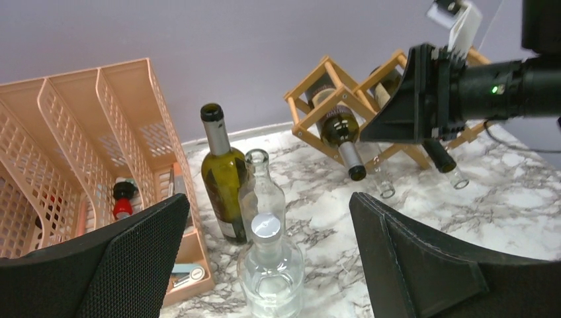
In this photo, of the surface at (277, 285) and the surface at (486, 239), the more distant one is the surface at (486, 239).
Between the surface at (370, 218) and the surface at (30, 42), the one that comes first in depth is the surface at (370, 218).
Relative to the camera, the surface at (69, 138) sits at a depth of 47.8 cm.
Out of the surface at (233, 100) and the surface at (411, 250), closest to the camera is the surface at (411, 250).
The direct distance between the surface at (486, 239) and the surface at (69, 138) works out to 77.4 cm.
distance from the surface at (277, 285) to the surface at (370, 218) is roughly 27.4 cm
From the surface at (30, 42) to the surface at (233, 100) it is 39.6 cm.
